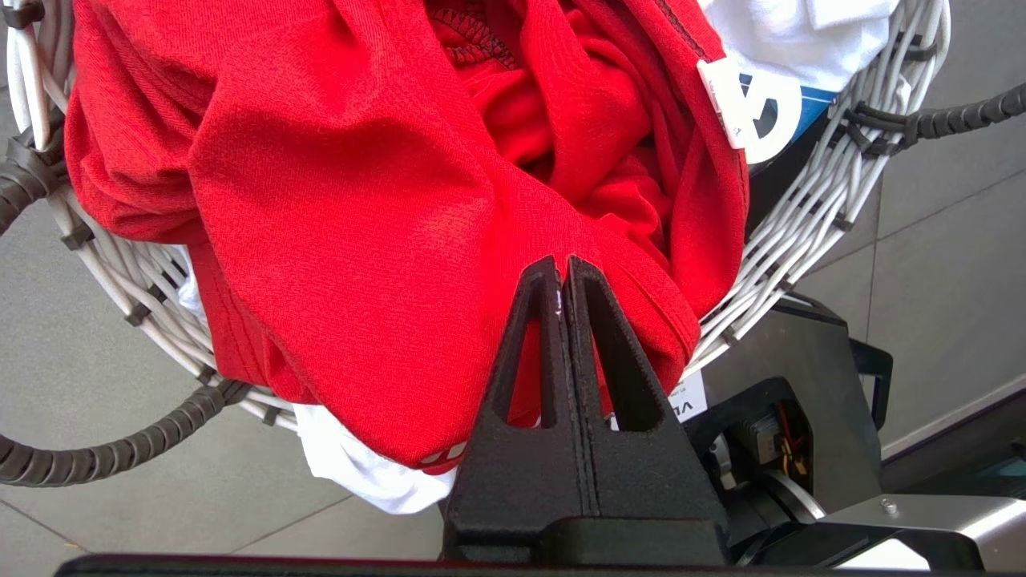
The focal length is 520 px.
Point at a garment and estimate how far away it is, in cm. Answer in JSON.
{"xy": [337, 200], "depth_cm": 12.4}
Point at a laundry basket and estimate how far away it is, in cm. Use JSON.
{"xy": [810, 224], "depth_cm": 28.2}
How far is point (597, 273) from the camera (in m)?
0.119
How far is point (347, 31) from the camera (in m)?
0.125
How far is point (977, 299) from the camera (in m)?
0.979
